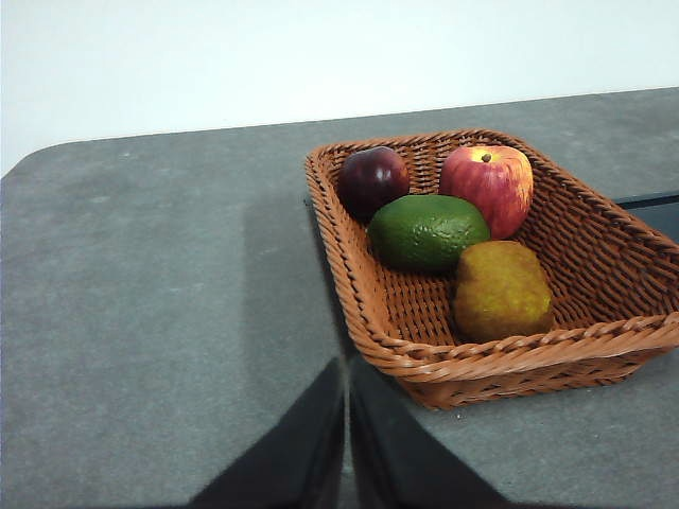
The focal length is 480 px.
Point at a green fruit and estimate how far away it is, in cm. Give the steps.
Location: (420, 232)
Edges: (368, 233), (489, 233)
Size in pixels = 489 - 368 = 121 px
Physical size ≈ 8.3 cm
Distance from the camera = focal length * physical size / size in pixels = 480 * 8.3 / 121 = 32.9 cm
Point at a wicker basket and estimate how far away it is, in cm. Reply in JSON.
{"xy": [611, 269], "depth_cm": 30.4}
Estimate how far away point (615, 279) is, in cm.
30.0
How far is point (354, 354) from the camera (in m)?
0.297
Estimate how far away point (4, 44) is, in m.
0.580
